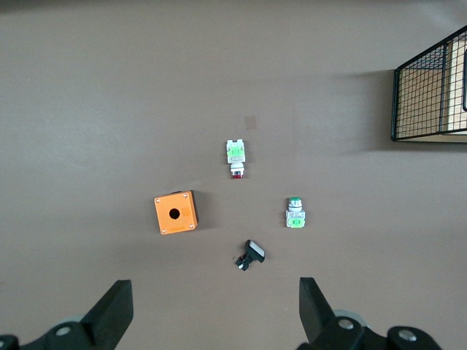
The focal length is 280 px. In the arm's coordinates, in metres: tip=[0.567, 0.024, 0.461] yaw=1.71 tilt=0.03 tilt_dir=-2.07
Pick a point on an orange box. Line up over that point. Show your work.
Orange box: pixel (176, 208)
Spot straight below the gripper: (236, 191)
Gap right in the image: about -0.122 m
Gap up in the image: about -0.025 m
Image right, in the arm's axes = (cos(yaw), sin(yaw)) = (cos(1.71), sin(1.71)) = (-0.139, 0.990)
Image up, in the arm's axes = (-sin(yaw), cos(yaw)) = (-0.990, -0.139)
Move = gap right * image right + gap up * image up = -0.122 * (-0.139, 0.990) + (-0.025) * (-0.990, -0.139) = (0.042, -0.117) m
Goal = tip + move = (0.567, 0.024) + (0.042, -0.117) = (0.609, -0.093) m
Length of the move = sqrt(0.042^2 + (-0.117)^2) = 0.124 m
Lined up before the move (within 0.02 m)? 0.124 >= 0.02, so no
